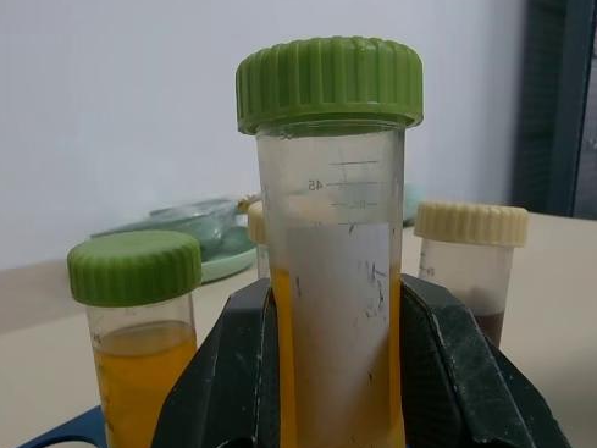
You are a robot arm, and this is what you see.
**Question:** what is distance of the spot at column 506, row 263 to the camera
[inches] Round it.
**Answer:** About 6 inches.

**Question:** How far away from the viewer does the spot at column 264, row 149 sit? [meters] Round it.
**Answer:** The depth is 0.09 meters.

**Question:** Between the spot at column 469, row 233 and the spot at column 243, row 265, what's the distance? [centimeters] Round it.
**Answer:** Around 38 centimeters.

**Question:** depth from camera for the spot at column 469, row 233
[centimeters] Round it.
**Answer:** 14 centimeters, roughly.

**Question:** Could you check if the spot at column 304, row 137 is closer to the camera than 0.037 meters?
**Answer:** no

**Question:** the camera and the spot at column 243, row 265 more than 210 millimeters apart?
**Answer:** yes

